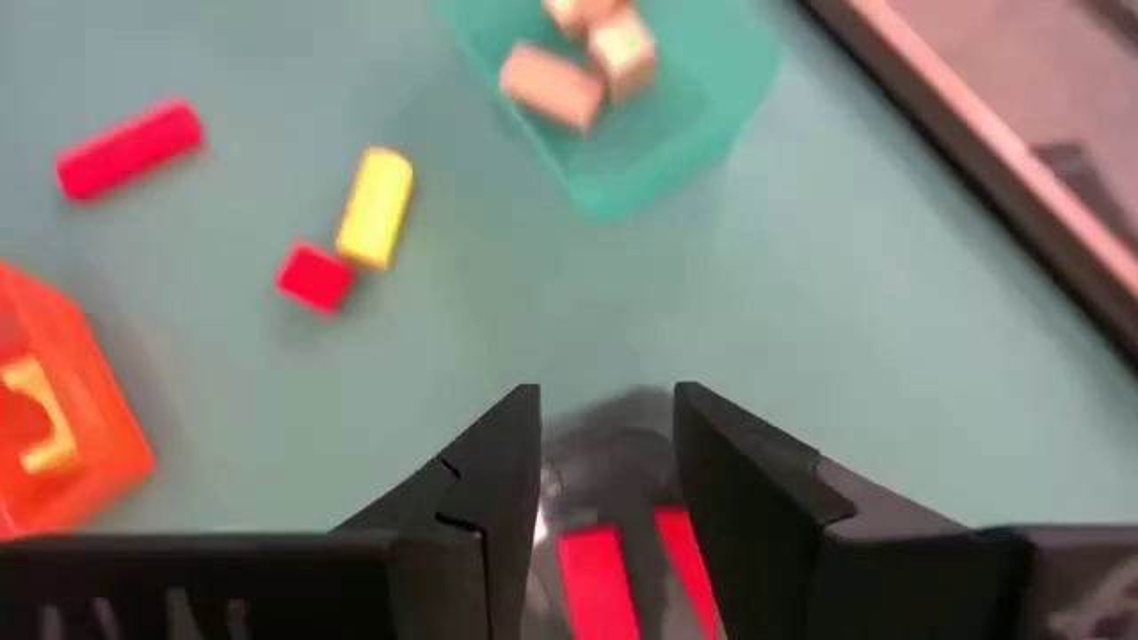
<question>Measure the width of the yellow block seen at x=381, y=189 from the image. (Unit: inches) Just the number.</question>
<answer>1.2</answer>
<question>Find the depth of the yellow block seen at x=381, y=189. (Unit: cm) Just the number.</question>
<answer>33.0</answer>
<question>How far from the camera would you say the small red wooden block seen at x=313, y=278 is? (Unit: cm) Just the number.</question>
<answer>32.8</answer>
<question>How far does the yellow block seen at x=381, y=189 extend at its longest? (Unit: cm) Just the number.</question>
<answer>6.6</answer>
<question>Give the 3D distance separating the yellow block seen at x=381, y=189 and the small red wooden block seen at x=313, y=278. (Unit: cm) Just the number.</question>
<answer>6.3</answer>
